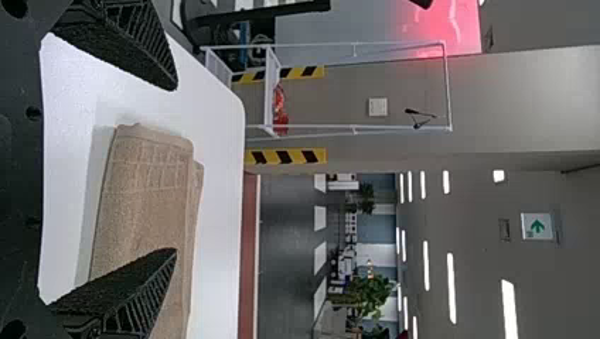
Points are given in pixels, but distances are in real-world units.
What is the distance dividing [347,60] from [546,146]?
4.507ft

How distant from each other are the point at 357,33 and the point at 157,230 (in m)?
2.328

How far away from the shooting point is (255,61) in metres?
2.363

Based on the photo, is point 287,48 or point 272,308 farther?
point 272,308

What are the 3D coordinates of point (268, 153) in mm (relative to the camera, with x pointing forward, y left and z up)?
(2232, 232, 109)

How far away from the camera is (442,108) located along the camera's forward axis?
2001 mm

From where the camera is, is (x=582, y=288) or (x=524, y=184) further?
(x=524, y=184)

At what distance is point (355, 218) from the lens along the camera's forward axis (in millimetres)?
12606

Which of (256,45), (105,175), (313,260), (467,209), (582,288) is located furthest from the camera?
(313,260)

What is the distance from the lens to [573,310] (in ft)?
7.985

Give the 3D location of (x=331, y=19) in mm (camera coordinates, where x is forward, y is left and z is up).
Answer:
(2324, -241, 1139)

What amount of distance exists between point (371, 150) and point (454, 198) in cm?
425.7

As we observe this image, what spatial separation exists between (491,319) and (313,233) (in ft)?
11.234

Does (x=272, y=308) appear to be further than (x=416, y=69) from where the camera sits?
Yes

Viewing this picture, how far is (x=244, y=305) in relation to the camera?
2832 mm

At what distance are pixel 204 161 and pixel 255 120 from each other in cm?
180.9

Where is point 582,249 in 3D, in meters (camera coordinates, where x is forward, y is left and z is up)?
(2.326, -2.161, -0.623)

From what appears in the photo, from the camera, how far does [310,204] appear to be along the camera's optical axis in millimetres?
6238

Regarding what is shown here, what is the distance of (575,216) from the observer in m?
2.389

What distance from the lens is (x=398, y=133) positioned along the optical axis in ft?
6.635

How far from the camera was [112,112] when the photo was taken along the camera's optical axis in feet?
1.024

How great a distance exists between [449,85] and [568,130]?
77.4cm

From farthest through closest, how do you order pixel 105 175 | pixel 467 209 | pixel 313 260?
pixel 313 260 > pixel 467 209 > pixel 105 175
